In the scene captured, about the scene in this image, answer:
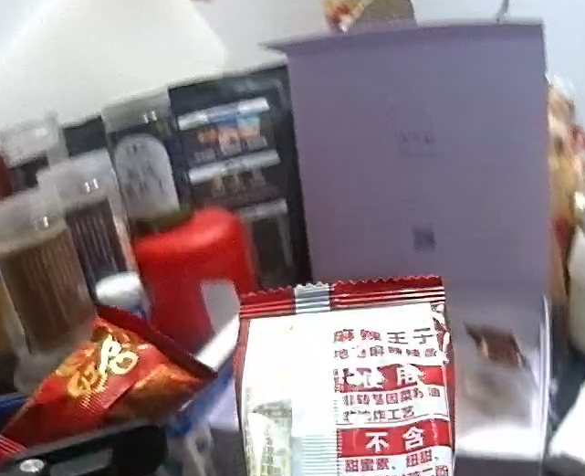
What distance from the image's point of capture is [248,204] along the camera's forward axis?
54.2 centimetres

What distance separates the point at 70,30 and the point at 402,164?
38.8cm

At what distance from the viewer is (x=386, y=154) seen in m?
0.486

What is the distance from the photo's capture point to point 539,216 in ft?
1.462

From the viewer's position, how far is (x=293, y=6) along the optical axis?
38.28 inches

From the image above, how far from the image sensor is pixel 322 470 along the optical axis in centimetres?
11.7

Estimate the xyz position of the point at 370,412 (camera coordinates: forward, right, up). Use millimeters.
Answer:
(125, 18, -40)

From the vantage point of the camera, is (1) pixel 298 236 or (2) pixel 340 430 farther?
(1) pixel 298 236

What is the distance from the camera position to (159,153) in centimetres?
44.7

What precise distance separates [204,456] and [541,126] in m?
0.365

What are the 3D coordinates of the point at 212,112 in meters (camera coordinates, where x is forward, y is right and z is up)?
(0.536, -0.078, 0.123)

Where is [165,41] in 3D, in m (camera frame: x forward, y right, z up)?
(0.678, -0.163, 0.255)

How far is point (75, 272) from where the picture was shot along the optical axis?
372 millimetres

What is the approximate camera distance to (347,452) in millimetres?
119

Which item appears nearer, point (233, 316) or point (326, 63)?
point (233, 316)

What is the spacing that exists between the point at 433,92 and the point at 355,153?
0.088 meters

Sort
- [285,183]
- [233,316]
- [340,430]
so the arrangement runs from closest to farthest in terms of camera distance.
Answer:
[340,430] → [233,316] → [285,183]

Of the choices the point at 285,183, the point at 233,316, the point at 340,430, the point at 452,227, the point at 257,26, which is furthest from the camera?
the point at 257,26

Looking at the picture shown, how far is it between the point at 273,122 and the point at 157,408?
1.336 feet

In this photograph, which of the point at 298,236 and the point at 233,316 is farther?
the point at 298,236

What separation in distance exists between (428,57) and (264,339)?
0.367m

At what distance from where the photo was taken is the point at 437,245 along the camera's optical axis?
0.489 m

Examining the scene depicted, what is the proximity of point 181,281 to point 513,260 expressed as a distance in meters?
0.282
